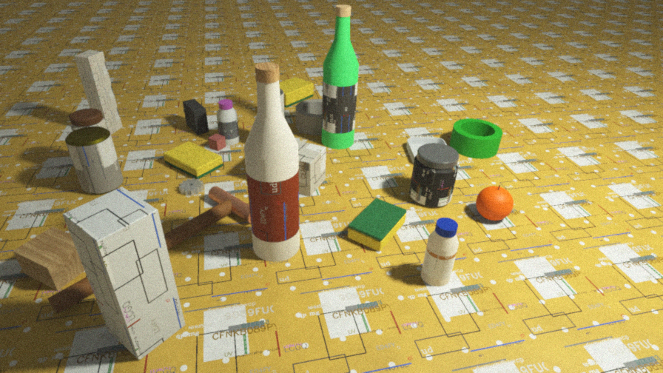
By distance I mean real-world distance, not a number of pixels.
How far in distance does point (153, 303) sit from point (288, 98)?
755mm

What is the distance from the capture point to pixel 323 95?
94.7cm

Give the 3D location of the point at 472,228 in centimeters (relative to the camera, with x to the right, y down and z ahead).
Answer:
(25.0, 7.4, 77.0)

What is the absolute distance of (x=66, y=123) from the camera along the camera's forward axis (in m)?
1.062

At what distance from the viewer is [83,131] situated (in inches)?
31.30

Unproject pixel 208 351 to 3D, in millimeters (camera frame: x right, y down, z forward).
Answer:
(-156, 208, 549)

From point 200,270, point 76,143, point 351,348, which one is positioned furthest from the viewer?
point 76,143

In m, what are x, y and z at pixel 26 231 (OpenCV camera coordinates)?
(-0.511, 0.075, 0.728)

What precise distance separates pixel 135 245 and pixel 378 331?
12.75 inches

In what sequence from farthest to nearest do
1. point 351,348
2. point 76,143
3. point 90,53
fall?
point 90,53 → point 76,143 → point 351,348

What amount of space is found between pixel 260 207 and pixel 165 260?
0.162 meters

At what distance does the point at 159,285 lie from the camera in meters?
0.516

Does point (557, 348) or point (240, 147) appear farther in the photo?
point (240, 147)

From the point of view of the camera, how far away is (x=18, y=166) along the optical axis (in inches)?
35.11

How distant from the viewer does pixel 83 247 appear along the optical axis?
46.8cm

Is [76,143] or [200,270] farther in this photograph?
[76,143]

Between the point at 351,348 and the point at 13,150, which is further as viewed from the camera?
the point at 13,150

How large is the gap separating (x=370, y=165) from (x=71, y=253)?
0.573 metres

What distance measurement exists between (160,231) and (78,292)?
21.2 cm

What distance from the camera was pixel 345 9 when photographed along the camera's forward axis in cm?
84.7

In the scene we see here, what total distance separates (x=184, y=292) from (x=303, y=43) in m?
1.282

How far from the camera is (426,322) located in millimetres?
597

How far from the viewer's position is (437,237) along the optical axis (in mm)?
615
